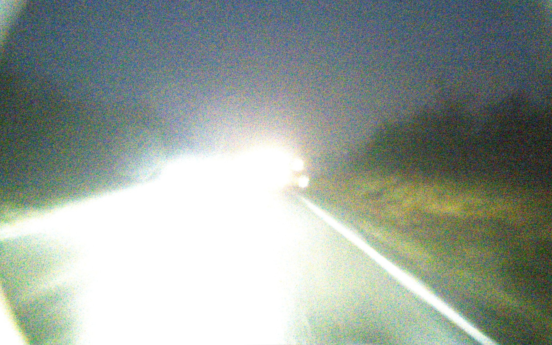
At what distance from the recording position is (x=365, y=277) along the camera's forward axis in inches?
271

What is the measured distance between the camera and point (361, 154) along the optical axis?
3772 cm

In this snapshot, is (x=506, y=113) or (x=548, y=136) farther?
(x=506, y=113)

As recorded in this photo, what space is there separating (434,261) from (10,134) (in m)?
19.6

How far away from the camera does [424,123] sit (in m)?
24.7

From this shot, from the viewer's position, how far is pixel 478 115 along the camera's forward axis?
18515mm

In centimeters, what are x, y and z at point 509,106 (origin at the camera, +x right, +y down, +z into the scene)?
(884, -238, 1754)

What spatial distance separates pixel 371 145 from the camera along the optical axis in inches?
1343

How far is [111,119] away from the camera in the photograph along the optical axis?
3623 centimetres

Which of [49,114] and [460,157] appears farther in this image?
[49,114]

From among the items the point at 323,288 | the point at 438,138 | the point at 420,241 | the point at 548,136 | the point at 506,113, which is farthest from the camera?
the point at 438,138

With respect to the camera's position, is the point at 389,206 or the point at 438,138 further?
the point at 438,138

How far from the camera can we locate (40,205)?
18179 mm

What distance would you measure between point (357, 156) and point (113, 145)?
18.6 metres

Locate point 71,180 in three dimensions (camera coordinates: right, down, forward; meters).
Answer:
(-10.53, 0.39, 24.19)

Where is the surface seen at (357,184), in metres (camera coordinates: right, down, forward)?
(5.81, 0.81, 33.26)

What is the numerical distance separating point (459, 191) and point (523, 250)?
7.50 m

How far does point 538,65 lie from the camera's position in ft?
58.7

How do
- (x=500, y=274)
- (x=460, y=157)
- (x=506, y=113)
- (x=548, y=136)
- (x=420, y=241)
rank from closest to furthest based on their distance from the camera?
(x=500, y=274)
(x=420, y=241)
(x=548, y=136)
(x=506, y=113)
(x=460, y=157)

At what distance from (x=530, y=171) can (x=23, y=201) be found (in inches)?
694

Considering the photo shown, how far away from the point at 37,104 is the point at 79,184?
224 inches

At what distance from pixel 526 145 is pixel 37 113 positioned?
24951mm

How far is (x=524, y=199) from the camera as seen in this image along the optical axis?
12.7 meters
